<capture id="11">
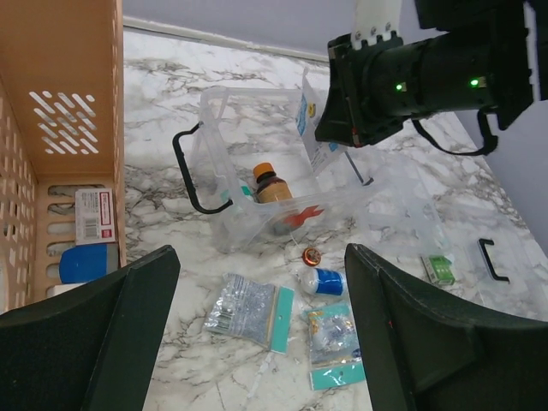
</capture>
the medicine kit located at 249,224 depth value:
36.1 centimeters
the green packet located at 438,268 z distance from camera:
52.1 centimeters
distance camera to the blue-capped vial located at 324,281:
41.7 centimeters
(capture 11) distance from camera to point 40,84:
27.4 centimeters
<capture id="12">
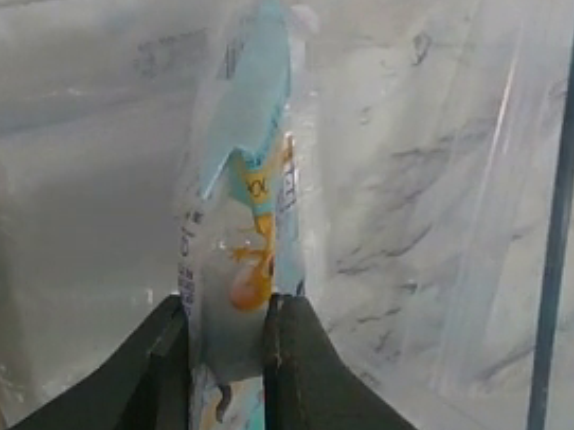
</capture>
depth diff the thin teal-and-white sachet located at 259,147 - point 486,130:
-10.5 centimeters
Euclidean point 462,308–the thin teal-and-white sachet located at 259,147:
14.7 centimeters
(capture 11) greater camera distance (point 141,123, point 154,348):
point 141,123
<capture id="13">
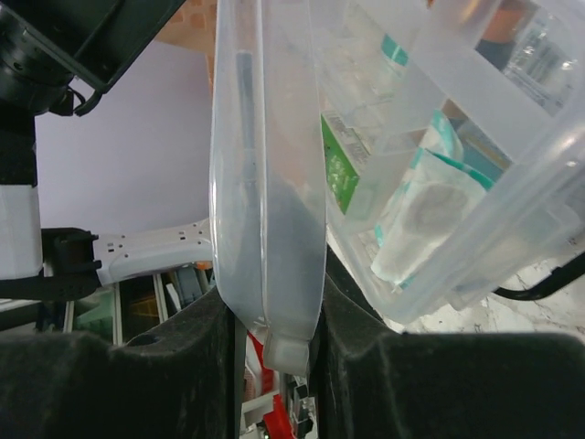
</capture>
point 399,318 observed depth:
17.7 centimeters
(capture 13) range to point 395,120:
14.0 centimeters
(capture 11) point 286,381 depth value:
37.2 centimeters
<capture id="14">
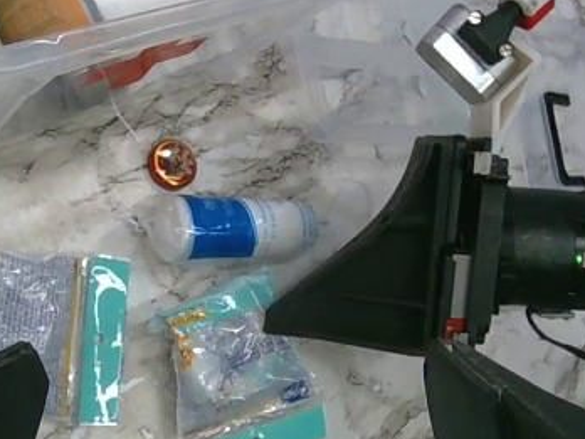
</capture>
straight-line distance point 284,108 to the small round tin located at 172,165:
9.4 centimeters
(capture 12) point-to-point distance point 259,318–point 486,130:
13.5 centimeters
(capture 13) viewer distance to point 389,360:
3.4 centimeters
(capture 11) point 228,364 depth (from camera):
35.8 centimeters
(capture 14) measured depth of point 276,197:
38.4 centimeters
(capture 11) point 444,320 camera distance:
6.6 centimeters
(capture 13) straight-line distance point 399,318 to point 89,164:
76.6 centimeters
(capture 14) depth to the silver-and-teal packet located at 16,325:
26.8 centimeters
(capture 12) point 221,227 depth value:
13.8 centimeters
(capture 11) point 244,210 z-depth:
33.2 centimeters
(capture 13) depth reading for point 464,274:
13.1 centimeters
